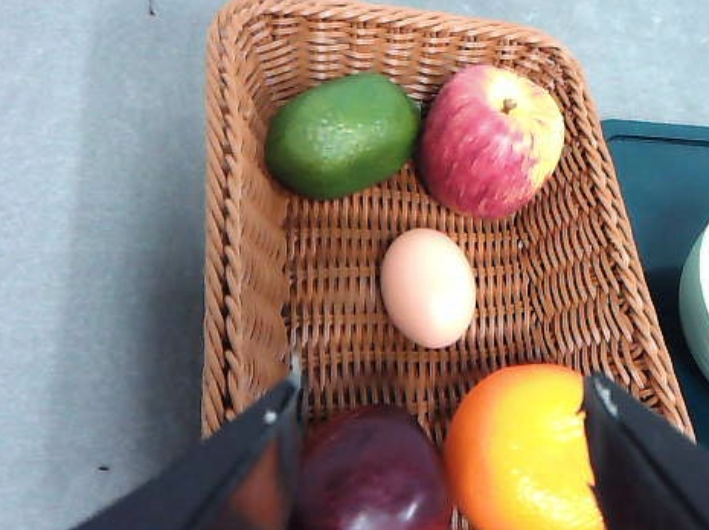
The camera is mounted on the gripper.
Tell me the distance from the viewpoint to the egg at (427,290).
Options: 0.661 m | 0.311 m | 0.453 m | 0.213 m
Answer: 0.311 m
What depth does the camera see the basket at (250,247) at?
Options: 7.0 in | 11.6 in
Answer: 11.6 in
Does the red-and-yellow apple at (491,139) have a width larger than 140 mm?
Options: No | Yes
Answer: No
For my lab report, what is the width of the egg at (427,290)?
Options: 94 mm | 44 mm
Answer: 44 mm
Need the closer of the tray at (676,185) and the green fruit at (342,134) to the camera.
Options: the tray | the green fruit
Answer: the green fruit
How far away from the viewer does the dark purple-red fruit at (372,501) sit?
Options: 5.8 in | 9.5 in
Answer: 9.5 in
